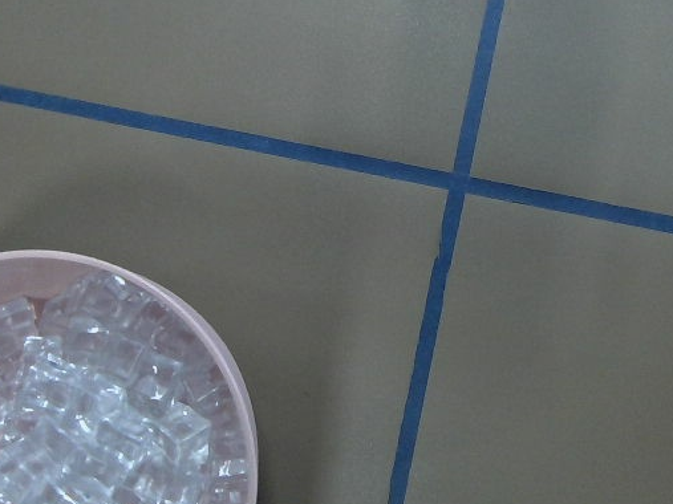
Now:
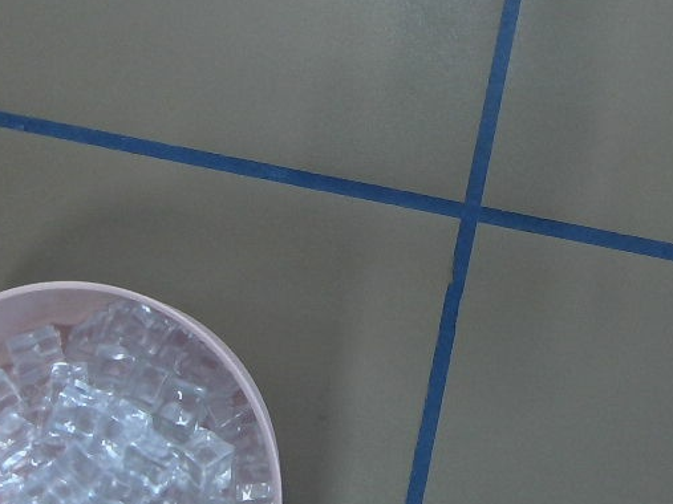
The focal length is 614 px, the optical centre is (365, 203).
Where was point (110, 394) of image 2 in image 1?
[84, 368]
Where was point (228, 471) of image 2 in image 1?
[206, 447]
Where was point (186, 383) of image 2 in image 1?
[162, 358]
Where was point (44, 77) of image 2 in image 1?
[18, 44]
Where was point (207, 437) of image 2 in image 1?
[184, 411]
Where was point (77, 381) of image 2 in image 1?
[50, 354]
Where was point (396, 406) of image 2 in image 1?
[381, 382]
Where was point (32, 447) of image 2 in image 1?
[5, 423]
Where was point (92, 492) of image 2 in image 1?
[66, 468]
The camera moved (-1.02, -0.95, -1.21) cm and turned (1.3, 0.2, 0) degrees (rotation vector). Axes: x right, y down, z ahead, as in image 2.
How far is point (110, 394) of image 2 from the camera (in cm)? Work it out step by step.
Match in image 1: (84, 368)
Lens distortion: small
With the camera's turn undone = (84, 368) rotated by (-1.3, -0.2, 0) degrees = (80, 383)
Disparity in x = 80 - 110 = -30 px
Pixels from centre = 80 - 365 = -285 px
Depth = (focal length · move right - pixels from centre · move ahead) / disparity = (614 · (-1.02) - (-285) · (-1.21)) / (-30) = (-626.28 - 344.85) / (-30) = -971.13 / (-30) = 32.4 cm
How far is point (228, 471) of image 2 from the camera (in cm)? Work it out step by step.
Match in image 1: (206, 447)
Lens distortion: small
With the camera's turn undone = (206, 447) rotated by (-1.3, -0.2, 0) degrees = (202, 464)
Disparity in x = 202 - 228 = -26 px
Pixels from centre = 202 - 365 = -163 px
Depth = (focal length · move right - pixels from centre · move ahead) / disparity = (614 · (-1.02) - (-163) · (-1.21)) / (-26) = (-626.28 - 197.23) / (-26) = -823.51 / (-26) = 31.7 cm
